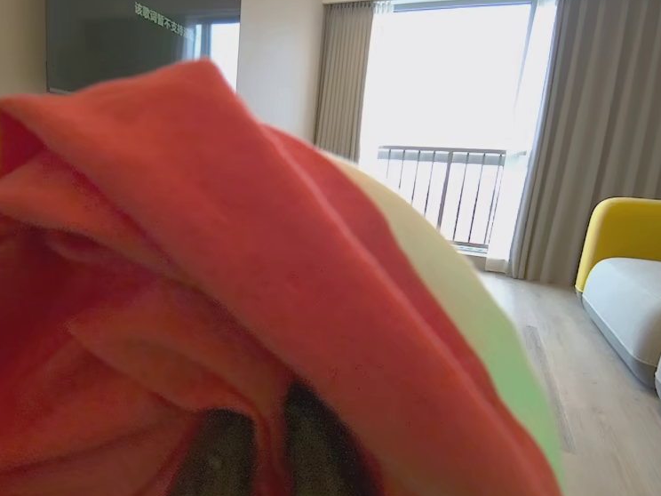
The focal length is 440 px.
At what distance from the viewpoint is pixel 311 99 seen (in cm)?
340.3

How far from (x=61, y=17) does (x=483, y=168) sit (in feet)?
9.354

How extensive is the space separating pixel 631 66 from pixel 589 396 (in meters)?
2.341

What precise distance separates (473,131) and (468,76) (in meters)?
0.386

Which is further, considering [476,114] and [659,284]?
[476,114]

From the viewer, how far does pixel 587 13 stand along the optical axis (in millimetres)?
2920

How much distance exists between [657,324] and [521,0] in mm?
2469

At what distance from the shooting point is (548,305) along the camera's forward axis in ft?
8.344

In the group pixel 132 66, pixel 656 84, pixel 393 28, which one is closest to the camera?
pixel 132 66

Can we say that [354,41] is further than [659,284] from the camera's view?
Yes

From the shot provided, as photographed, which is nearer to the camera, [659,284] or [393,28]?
[659,284]

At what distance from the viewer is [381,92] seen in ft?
11.561

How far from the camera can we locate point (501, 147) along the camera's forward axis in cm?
333.0

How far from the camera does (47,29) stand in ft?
4.329

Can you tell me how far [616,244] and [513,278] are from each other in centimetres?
86.9

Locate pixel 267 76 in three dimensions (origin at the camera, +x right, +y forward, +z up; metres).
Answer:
(-0.395, 2.751, 1.079)

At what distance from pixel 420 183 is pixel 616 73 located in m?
1.348

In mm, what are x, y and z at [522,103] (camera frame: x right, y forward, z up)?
(1300, 3213, 985)

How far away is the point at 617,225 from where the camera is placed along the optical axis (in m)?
2.410

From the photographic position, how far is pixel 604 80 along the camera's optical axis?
2.951m

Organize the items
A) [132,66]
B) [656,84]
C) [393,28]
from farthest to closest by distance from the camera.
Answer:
[393,28] → [656,84] → [132,66]

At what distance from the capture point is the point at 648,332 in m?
1.533

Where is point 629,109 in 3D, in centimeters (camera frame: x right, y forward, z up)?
(181.5, 293.1, 84.5)
